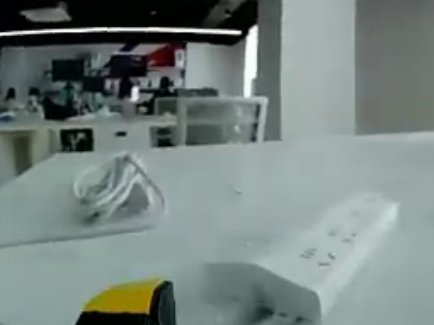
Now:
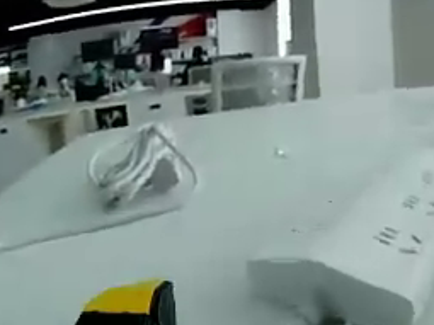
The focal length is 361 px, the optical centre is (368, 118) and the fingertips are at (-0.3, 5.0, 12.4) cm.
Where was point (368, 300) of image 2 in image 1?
[292, 295]
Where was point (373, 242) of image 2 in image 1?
[300, 257]
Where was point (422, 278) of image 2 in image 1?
[333, 285]
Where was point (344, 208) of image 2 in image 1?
[283, 231]
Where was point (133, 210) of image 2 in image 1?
[111, 225]
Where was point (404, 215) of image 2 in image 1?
[326, 240]
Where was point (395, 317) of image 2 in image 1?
[311, 309]
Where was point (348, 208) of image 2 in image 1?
[286, 231]
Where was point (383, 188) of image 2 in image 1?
[316, 220]
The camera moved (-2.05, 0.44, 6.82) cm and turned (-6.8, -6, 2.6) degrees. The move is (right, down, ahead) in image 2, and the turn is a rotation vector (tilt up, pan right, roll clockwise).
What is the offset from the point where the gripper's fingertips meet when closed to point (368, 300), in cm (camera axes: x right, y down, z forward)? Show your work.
Same point in image 1: (292, 295)
Lens distortion: too large to triangulate
Depth by eye ≈ 14.4 cm
Right of the camera ≈ 0.0 cm
Down from the camera ≈ 8.0 cm
Offset = (right, down, depth) − fingertips = (0.0, 8.0, 14.4) − (-0.3, 5.0, 12.4) = (0.3, 3.0, 2.0) cm
If I closed now, would that point be between the fingertips? no
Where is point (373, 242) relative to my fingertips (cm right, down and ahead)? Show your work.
Same point in image 1: (300, 257)
Lens distortion: too large to triangulate
Depth by eye ≈ 17.8 cm
Right of the camera ≈ 0.3 cm
Down from the camera ≈ 6.4 cm
Offset = (right, down, depth) − fingertips = (0.3, 6.4, 17.8) − (-0.3, 5.0, 12.4) = (0.6, 1.4, 5.4) cm
If I closed now, would that point be between the fingertips? no
